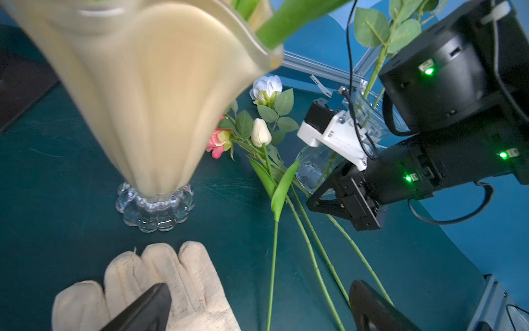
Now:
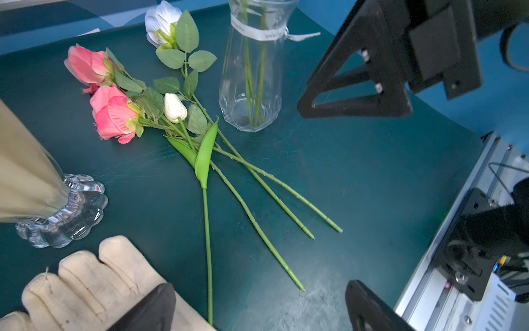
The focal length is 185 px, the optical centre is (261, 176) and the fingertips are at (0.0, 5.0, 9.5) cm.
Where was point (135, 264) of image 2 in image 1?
[208, 277]
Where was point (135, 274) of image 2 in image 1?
[206, 287]
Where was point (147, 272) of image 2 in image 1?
[218, 290]
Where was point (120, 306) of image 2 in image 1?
[188, 315]
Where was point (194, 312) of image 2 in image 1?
out of view
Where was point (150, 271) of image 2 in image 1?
[220, 290]
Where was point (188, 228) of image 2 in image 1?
[253, 259]
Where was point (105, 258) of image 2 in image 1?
[185, 260]
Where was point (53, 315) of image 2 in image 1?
[126, 299]
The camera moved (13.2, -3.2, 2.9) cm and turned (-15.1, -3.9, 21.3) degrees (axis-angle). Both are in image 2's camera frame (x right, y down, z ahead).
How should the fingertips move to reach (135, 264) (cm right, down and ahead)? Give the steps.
Same point in image 1: (208, 277)
Lens distortion: small
With the camera's turn undone = (208, 277) rotated by (15.1, 3.9, -21.3) degrees = (253, 229)
Shift in x = 253 - 135 = 118 px
Pixels from centre = 253 - 261 = -8 px
Depth = (focal length × move right - pixels from centre × move ahead) / shift = (185 × 13.2 - (-8) × 2.9) / 118 = (2442 - (-23.2)) / 118 = 2465.2 / 118 = 20.9 cm
Right of the camera ≈ -14.3 cm
Down from the camera ≈ 9.2 cm
From the fingertips = (right, down, depth) - fingertips = (-14.3, 9.2, 20.9) - (0.0, 5.0, 9.5) = (-14.3, 4.2, 11.4) cm
Between the fingers? no
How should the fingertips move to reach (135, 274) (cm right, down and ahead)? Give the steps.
Same point in image 1: (206, 287)
Lens distortion: small
With the camera's turn undone = (206, 287) rotated by (15.1, 3.9, -21.3) degrees = (255, 237)
Shift in x = 255 - 135 = 120 px
Pixels from centre = 255 - 261 = -6 px
Depth = (focal length × move right - pixels from centre × move ahead) / shift = (185 × 13.2 - (-6) × 2.9) / 120 = (2442 - (-17.4)) / 120 = 2459.4 / 120 = 20.5 cm
Right of the camera ≈ -13.9 cm
Down from the camera ≈ 10.1 cm
From the fingertips = (right, down, depth) - fingertips = (-13.9, 10.1, 20.5) - (0.0, 5.0, 9.5) = (-13.9, 5.1, 11.0) cm
Between the fingers? no
